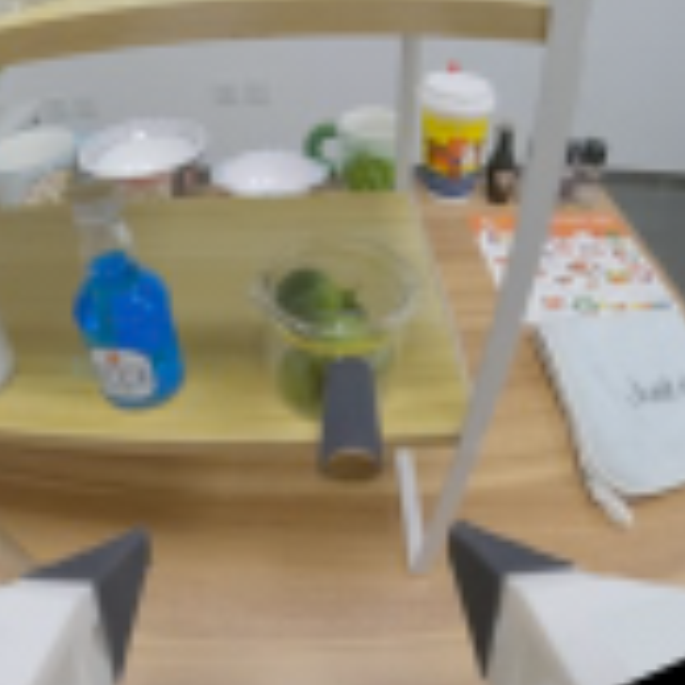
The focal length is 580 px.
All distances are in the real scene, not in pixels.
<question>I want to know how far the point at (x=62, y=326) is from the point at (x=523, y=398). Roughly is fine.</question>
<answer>Straight line: 35 cm.</answer>
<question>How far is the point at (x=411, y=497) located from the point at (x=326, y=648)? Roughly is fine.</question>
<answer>Close to 12 cm.</answer>
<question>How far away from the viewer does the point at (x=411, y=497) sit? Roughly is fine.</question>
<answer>The depth is 39 cm.</answer>
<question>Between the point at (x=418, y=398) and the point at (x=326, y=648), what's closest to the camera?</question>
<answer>The point at (x=418, y=398), by the look of it.</answer>
